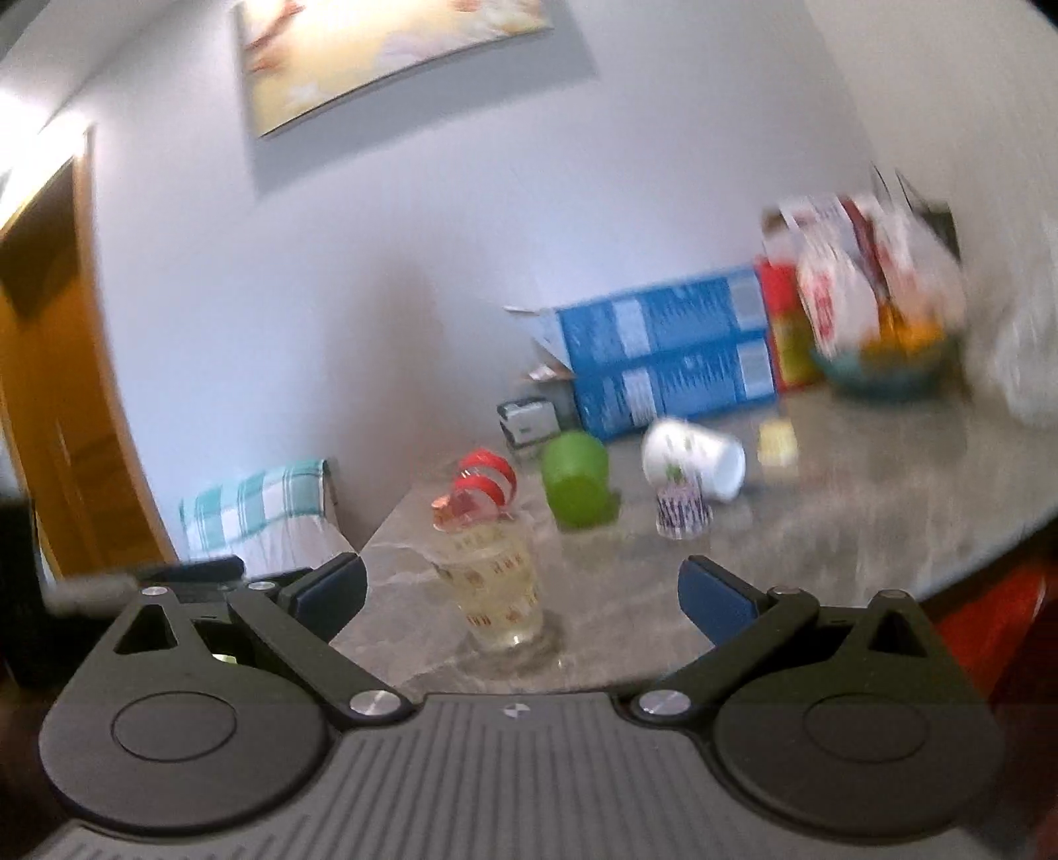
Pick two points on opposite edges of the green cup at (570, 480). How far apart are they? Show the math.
Actual span ~ 6.1 cm
Edge pixels: (544, 484), (608, 476)
Apparent span = sqrt((608 - 544)**2 + (484 - 476)**2) = 64 px
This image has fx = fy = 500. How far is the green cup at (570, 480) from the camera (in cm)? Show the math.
Depth = focal length * actual span / apparent span = 500 * 6.1 / 64 = 47.7 cm
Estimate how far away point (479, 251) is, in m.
0.902
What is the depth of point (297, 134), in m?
0.853
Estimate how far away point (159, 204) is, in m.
0.894
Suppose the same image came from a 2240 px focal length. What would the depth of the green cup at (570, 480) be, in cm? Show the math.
Depth = focal length * actual span / apparent span = 2240 * 6.1 / 64 = 213.5 cm
